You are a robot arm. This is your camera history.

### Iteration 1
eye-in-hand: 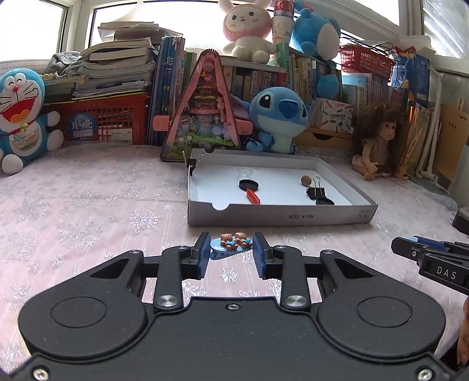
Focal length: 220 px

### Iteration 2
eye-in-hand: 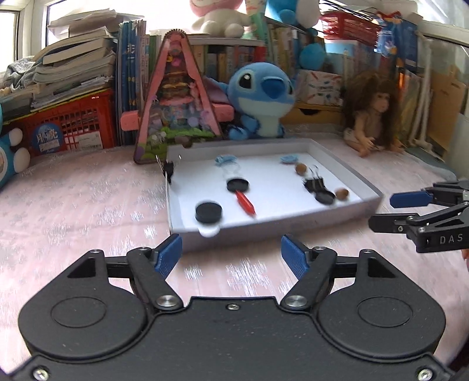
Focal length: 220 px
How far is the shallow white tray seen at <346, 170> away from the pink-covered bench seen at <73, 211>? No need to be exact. 452 millimetres
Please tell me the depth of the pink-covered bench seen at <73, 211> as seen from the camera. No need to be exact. 257 millimetres
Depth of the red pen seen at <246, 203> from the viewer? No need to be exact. 282 millimetres
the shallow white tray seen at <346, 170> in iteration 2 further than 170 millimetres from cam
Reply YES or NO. YES
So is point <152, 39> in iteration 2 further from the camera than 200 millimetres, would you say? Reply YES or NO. YES
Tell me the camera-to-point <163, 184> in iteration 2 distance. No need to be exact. 329 millimetres
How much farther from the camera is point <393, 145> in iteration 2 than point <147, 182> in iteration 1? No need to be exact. 168 millimetres
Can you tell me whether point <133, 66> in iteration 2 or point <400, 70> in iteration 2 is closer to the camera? Point <133, 66> in iteration 2
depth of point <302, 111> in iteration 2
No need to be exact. 553 millimetres
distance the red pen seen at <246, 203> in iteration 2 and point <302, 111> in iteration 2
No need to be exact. 391 millimetres
